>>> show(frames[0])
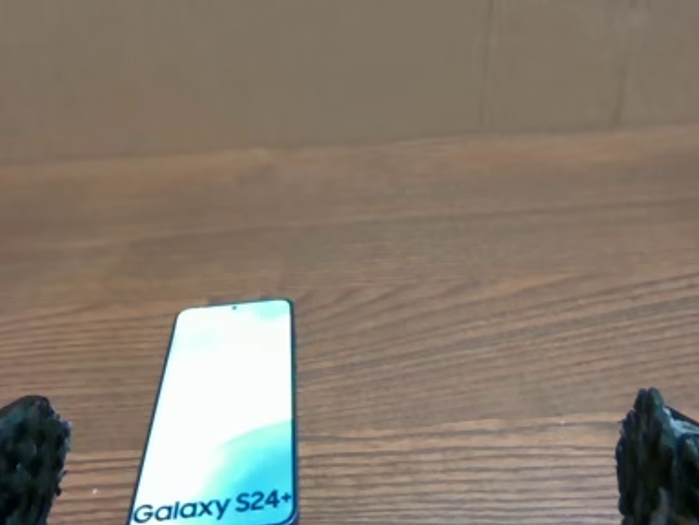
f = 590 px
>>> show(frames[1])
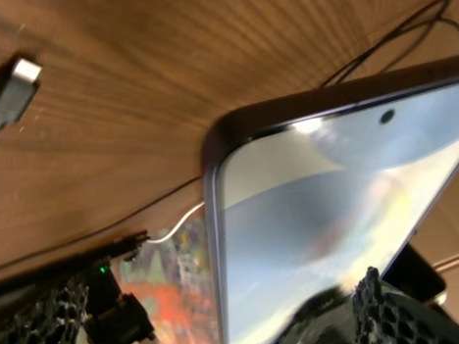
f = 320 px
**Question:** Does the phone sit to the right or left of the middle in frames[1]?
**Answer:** Right

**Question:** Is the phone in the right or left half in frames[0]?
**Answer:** Left

